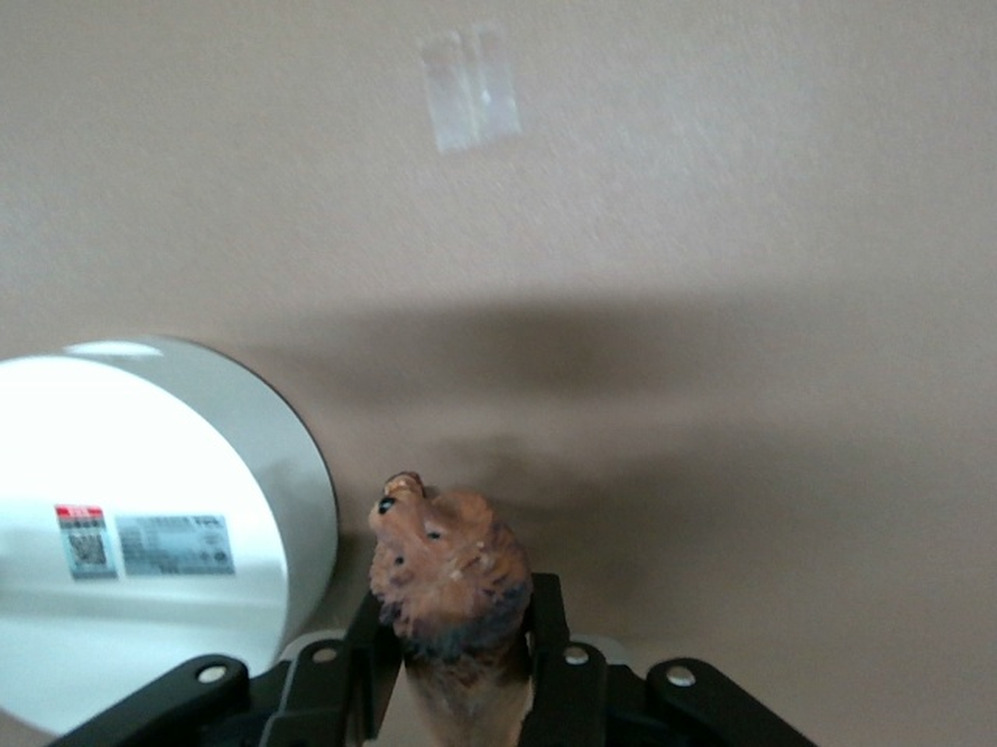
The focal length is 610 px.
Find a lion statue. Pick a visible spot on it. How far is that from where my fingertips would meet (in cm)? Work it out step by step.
Where the fingertips would meet: at (465, 608), depth ≈ 16.4 cm
Lion statue: at (449, 584), depth ≈ 12.0 cm
Ahead = object depth - fingertip depth = 12.0 - 16.4 = -4.4 cm
Right of the fingertips ≈ 0.0 cm
Down from the fingertips ≈ -2.2 cm
Straight-line distance = √(ahead² + right² + down²) = √((-4.4)² + 0.0² + (-2.2)²) = 4.9 cm
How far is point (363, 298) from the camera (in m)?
0.18
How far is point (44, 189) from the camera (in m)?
0.18
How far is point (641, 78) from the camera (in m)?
0.16
